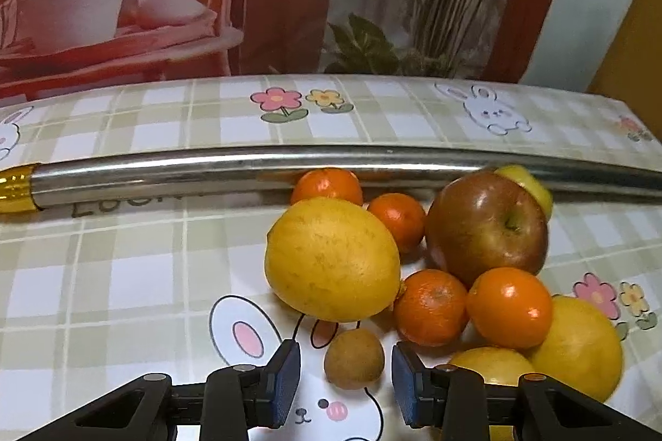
- If the red apple were dragged vertically to the bottom of the photo, would the bottom-left quarter contain it?
= no
- Suppose another picture is butted against this photo's left edge. Is the red apple nearer that shared border than the opposite edge?
= no
- Reading the photo as a north-up map, which of the small brown fruit at x=354, y=358 or the red apple would you reach first when walking in from its northern edge?
= the red apple
